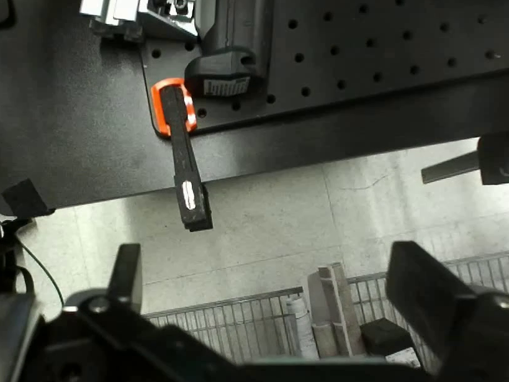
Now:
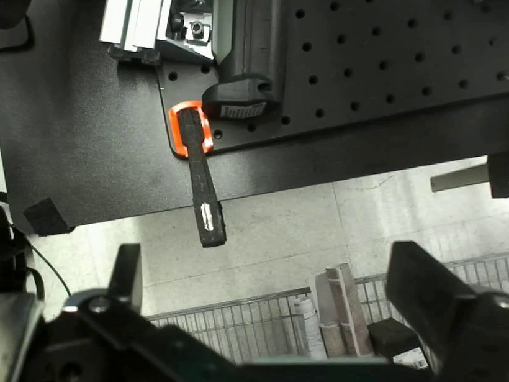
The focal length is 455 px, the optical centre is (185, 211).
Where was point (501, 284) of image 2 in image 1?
[494, 285]
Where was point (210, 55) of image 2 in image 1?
[193, 31]
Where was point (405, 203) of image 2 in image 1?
[398, 203]
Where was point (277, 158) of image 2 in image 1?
[262, 138]
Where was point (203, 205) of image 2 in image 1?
[185, 183]
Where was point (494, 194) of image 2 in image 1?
[484, 181]
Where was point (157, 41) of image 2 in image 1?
[139, 14]
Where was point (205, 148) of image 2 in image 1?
[188, 126]
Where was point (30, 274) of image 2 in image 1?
[19, 272]
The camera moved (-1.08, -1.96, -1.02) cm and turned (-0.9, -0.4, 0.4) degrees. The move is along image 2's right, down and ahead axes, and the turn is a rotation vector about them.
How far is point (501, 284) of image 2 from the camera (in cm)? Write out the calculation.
Match in image 1: (494, 285)
Lens distortion: small
Without the rotation = (494, 285) rotated by (0.9, 0.4, -0.4) degrees = (498, 276)
Disparity in y = 276 − 284 = -8 px, too small to triangulate
Depth ≈ 98.3 cm
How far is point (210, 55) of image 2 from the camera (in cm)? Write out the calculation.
Match in image 1: (193, 31)
Lens distortion: small
Without the rotation = (193, 31) rotated by (0.9, 0.4, -0.4) degrees = (195, 23)
Disparity in y = 23 − 55 = -32 px
Pixels from centre = 23 − 211 = -188 px
Depth = (focal length × move down − pixels from centre × move ahead) ÷ disparity = (455 × (-1.96) − (-188) × (-1.02)) ÷ (-32) = (-891.8 − 191.76) ÷ (-32) = -1083.56 ÷ (-32) = 33.9 cm
